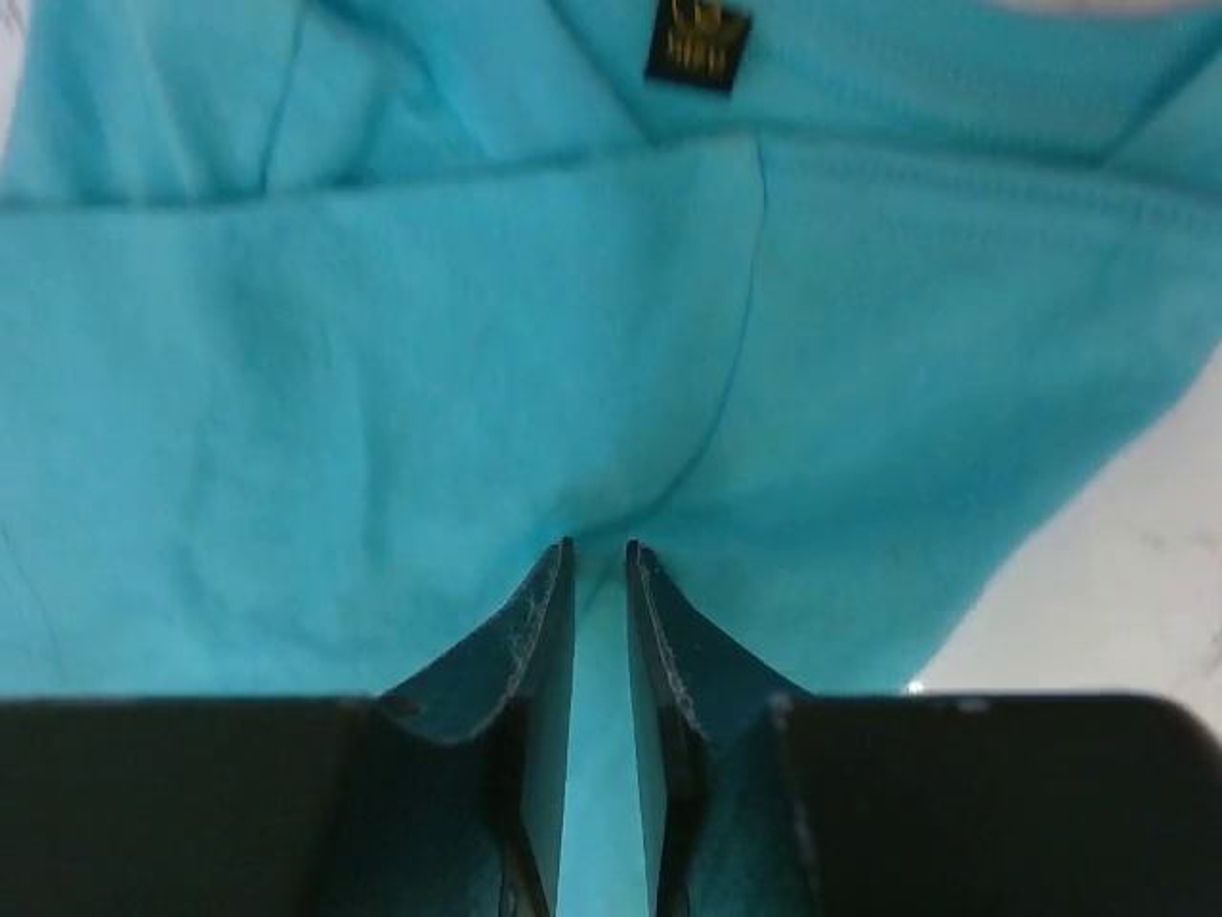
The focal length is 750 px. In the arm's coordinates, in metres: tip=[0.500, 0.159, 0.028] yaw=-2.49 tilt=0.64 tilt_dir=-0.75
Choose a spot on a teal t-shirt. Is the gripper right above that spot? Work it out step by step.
Teal t-shirt: pixel (392, 295)
Going straight down, the gripper lands at: (601, 553)
Gap right in the image ≈ -0.041 m
Gap up in the image ≈ 0.052 m
Image right, in the arm's axes = (cos(yaw), sin(yaw)) = (cos(-2.49), sin(-2.49)) = (-0.795, -0.606)
Image up, in the arm's axes = (-sin(yaw), cos(yaw)) = (0.606, -0.795)
Move = gap right * image right + gap up * image up = -0.041 * (-0.795, -0.606) + 0.052 * (0.606, -0.795) = (0.064, -0.016) m
Target = tip + move = (0.500, 0.159) + (0.064, -0.016) = (0.564, 0.143) m
Length of the move = sqrt(0.064^2 + (-0.016)^2) = 0.066 m
Lined up (within 0.02 m)? 0.066 >= 0.02, so no
